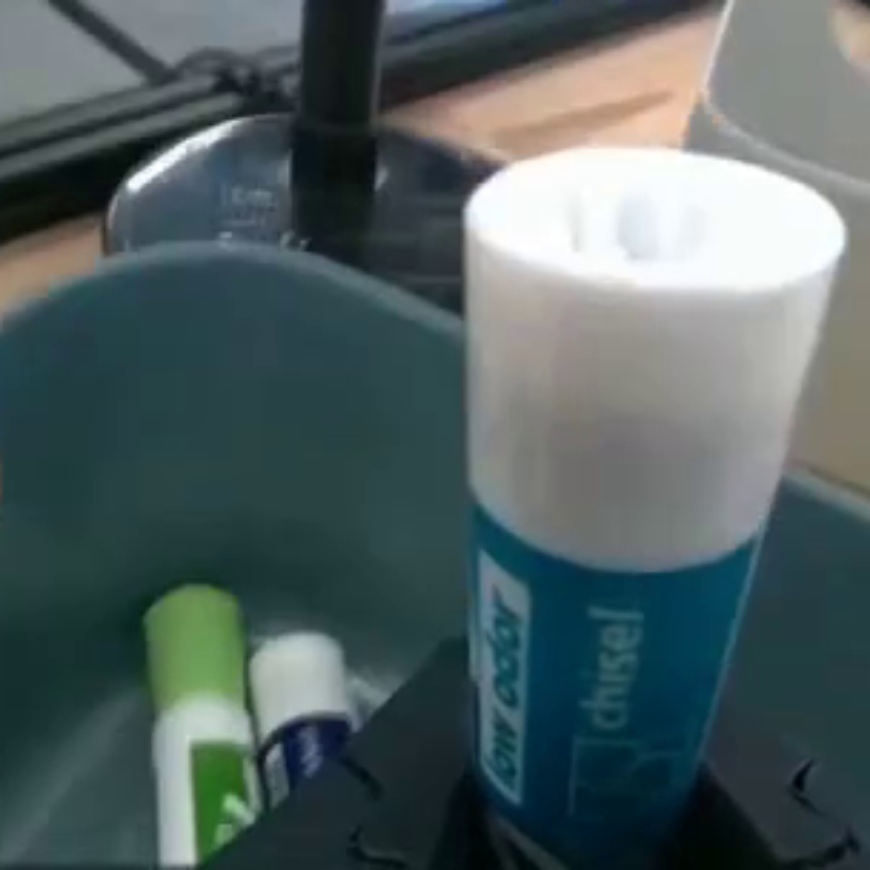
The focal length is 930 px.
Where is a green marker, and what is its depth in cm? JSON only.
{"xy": [190, 619], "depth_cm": 17.2}
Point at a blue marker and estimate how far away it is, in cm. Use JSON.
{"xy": [711, 281], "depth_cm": 4.5}
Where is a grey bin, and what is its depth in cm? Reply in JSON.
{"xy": [210, 402], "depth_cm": 15.7}
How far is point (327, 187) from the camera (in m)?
0.251
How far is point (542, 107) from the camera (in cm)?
36.6
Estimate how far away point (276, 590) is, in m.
0.186
